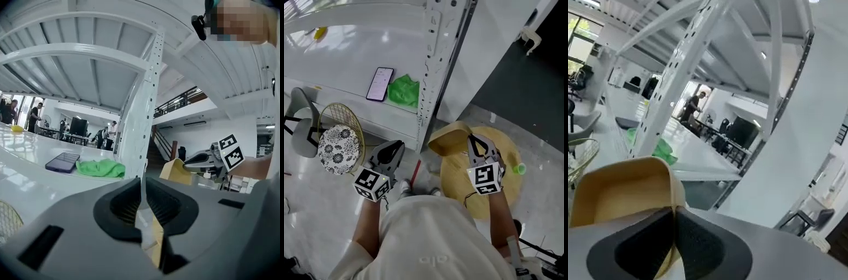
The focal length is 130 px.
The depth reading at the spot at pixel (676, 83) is 19.5 cm.
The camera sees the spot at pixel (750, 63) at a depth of 46.8 cm.
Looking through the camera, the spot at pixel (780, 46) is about 35.4 cm away.
